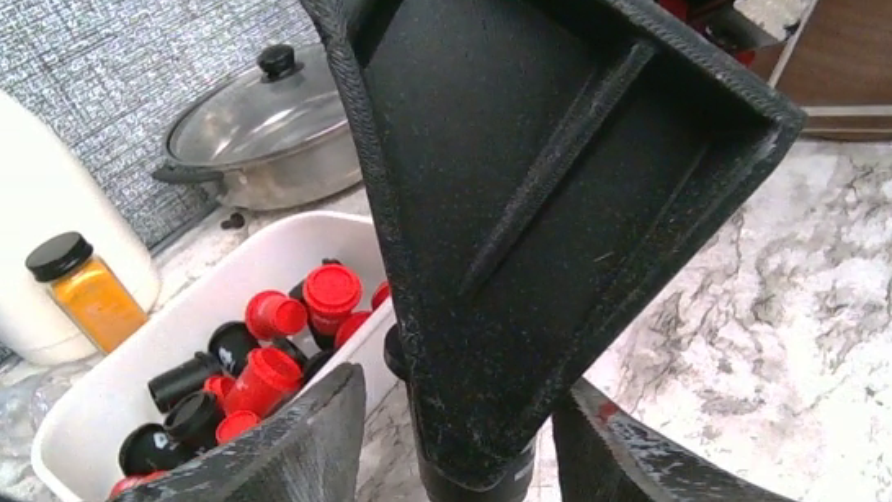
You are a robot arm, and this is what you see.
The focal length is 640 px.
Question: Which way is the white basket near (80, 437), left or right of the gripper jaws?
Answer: left

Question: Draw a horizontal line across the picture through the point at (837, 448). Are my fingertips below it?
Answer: no

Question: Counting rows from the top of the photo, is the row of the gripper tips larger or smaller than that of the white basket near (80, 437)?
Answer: smaller

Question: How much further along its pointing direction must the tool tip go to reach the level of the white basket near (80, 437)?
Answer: 102 millimetres

